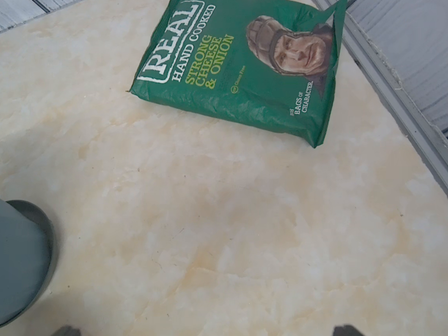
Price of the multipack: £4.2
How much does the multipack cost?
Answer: £4.2
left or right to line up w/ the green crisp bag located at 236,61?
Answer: Right.
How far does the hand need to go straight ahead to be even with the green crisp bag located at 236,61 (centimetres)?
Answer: Around 27.5 cm.
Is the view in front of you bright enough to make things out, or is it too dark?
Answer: It's bright enough to make things out clearly.
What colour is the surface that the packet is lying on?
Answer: Cream or pale beige.
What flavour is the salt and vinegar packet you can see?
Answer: It's actually strong cheese and onion.
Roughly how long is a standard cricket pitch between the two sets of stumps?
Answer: A cricket pitch is about 20 metres long, or 22 yards.
